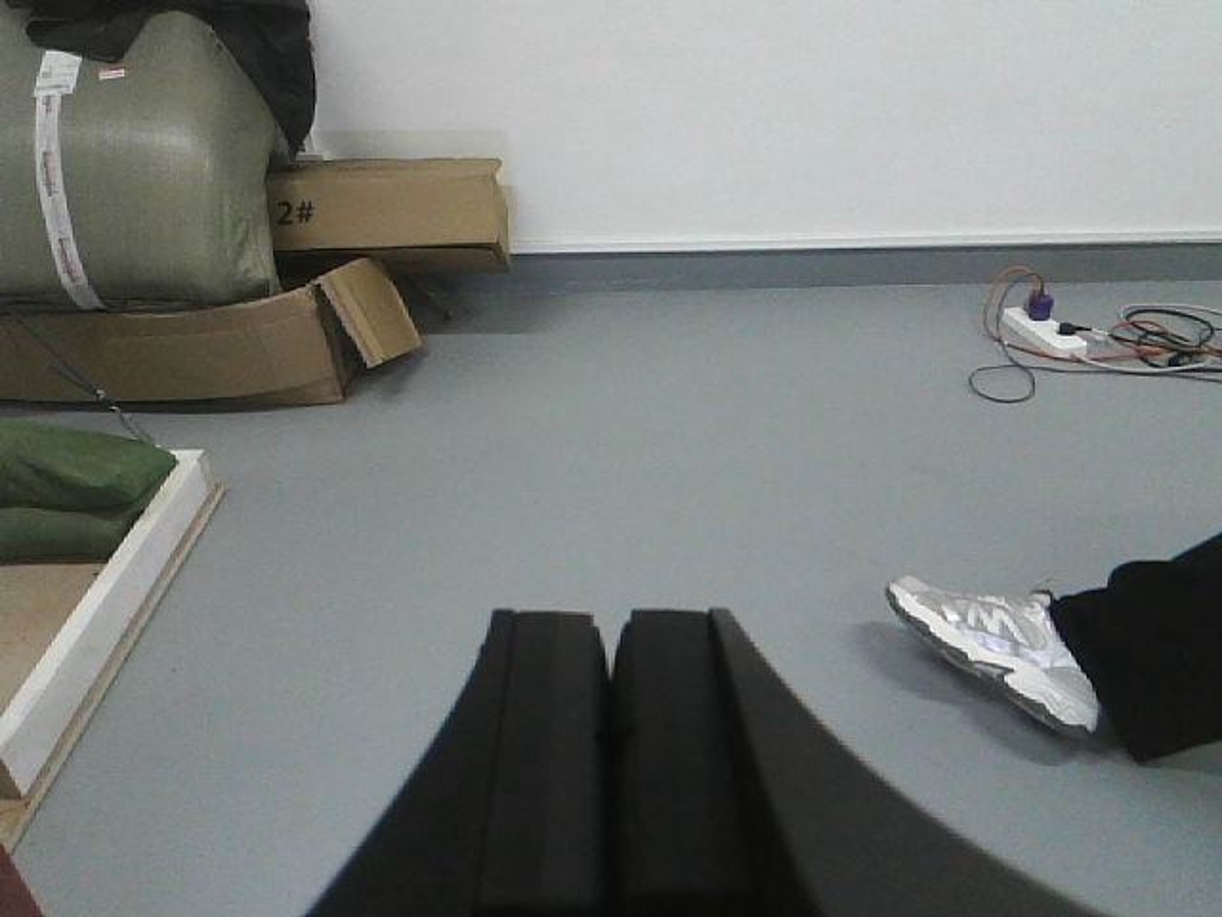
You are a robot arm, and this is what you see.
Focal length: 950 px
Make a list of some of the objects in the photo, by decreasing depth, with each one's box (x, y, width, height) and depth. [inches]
1. white power strip: [1002, 308, 86, 49], 83.7 in
2. black cable: [1109, 306, 109, 63], 82.0 in
3. cardboard box: [267, 159, 243, 114], 80.1 in
4. cardboard box: [0, 260, 420, 145], 74.1 in
5. large green sack: [0, 2, 279, 307], 68.7 in
6. large green sack: [0, 504, 143, 60], 58.7 in
7. green fabric bag: [0, 418, 176, 144], 57.7 in
8. large green sack: [0, 418, 176, 92], 57.6 in
9. cardboard box: [0, 451, 223, 395], 50.5 in
10. white sneaker: [886, 575, 214, 161], 48.0 in
11. black cloth: [1050, 533, 172, 227], 44.4 in

